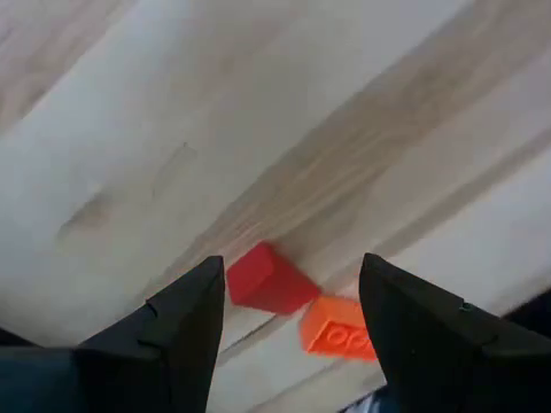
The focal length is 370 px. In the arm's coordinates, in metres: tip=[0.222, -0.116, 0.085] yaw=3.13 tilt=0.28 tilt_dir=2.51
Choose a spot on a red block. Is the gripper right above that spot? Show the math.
Red block: at (269, 287)
Spot straight below the gripper: (236, 163)
Gap right in the picture ~ 0.015 m
Gap up in the picture ~ -0.076 m
Picture right, in the arm's axes = (cos(yaw), sin(yaw)) = (cos(3.13), sin(3.13)) = (-1.000, 0.012)
Picture up, in the arm's axes = (-sin(yaw), cos(yaw)) = (-0.012, -1.000)
Move = gap right * picture right + gap up * picture up = 0.015 * (-1.000, 0.012) + (-0.076) * (-0.012, -1.000) = (-0.014, 0.076) m
Target = tip + move = (0.222, -0.116) + (-0.014, 0.076) = (0.208, -0.040) m
Length of the move = sqrt((-0.014)**2 + 0.076**2) = 0.077 m
Lined up (within 0.02 m)? 0.077 >= 0.02, so no
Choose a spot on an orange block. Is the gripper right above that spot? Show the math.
Orange block: at (333, 330)
Spot straight below the gripper: (236, 163)
Gap right in the picture ~ 0.059 m
Gap up in the picture ~ -0.120 m
Picture right, in the arm's axes = (cos(yaw), sin(yaw)) = (cos(3.13), sin(3.13)) = (-1.000, 0.012)
Picture up, in the arm's axes = (-sin(yaw), cos(yaw)) = (-0.012, -1.000)
Move = gap right * picture right + gap up * picture up = 0.059 * (-1.000, 0.012) + (-0.120) * (-0.012, -1.000) = (-0.058, 0.121) m
Target = tip + move = (0.222, -0.116) + (-0.058, 0.121) = (0.164, 0.005) m
Length of the move = sqrt((-0.058)**2 + 0.121**2) = 0.134 m
Lined up (within 0.02 m)? 0.134 >= 0.02, so no
